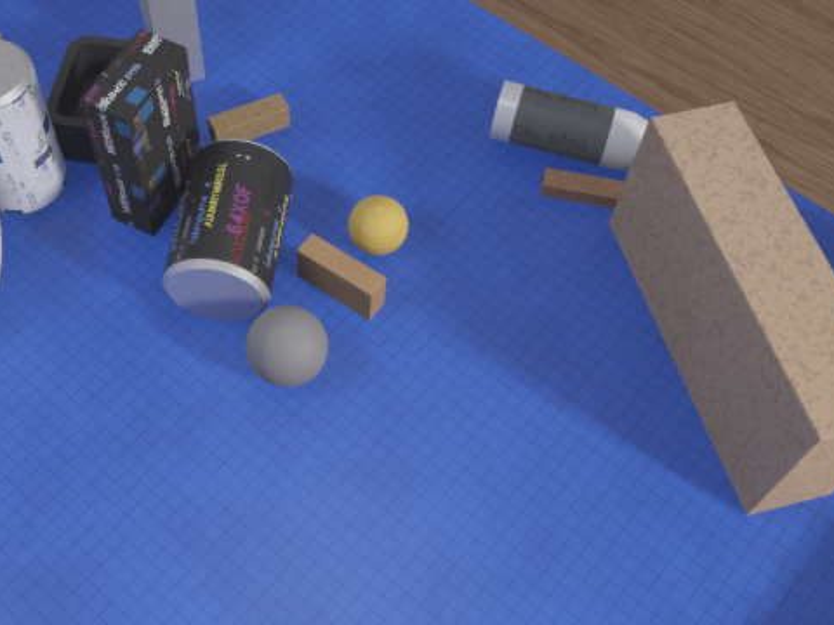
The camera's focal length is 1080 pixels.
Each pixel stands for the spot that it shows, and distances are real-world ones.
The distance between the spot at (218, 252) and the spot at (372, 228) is 5 in.
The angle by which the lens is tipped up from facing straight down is 31°.
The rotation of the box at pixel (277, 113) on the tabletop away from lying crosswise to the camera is 27°.
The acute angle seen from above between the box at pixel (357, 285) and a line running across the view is 33°.
